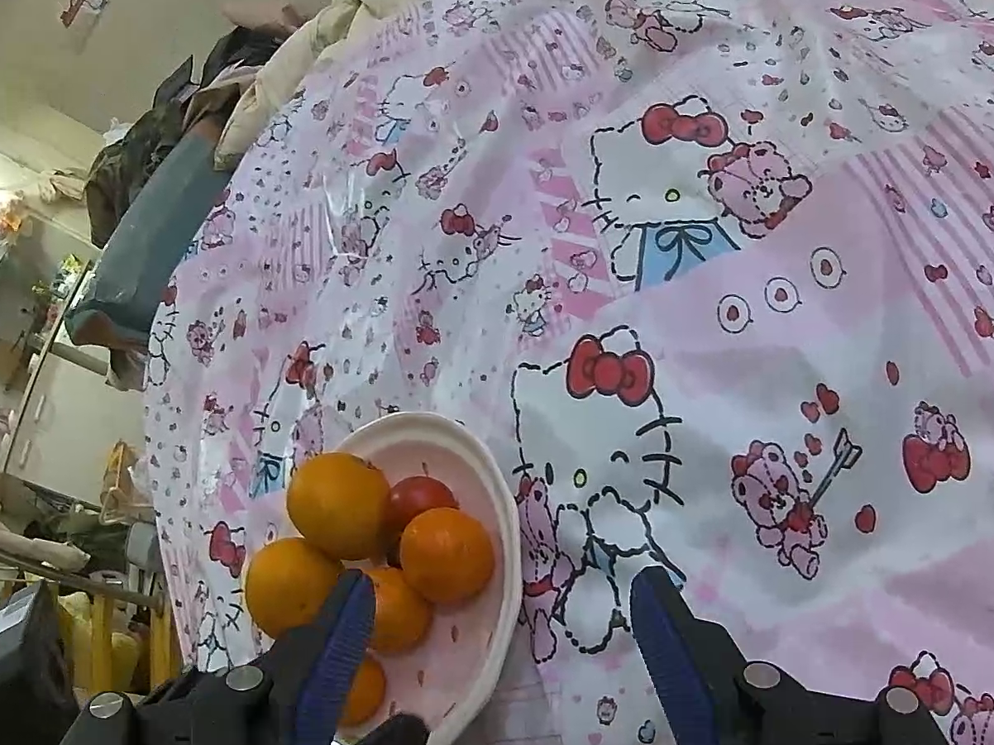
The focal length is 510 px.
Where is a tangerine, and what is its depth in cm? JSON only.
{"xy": [446, 552], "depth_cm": 21.5}
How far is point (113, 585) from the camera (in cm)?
117.3
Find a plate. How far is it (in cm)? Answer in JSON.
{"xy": [446, 679], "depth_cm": 22.4}
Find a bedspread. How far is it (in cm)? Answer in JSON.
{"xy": [776, 227], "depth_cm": 17.9}
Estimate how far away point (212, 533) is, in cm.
36.5
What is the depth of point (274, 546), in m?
0.260
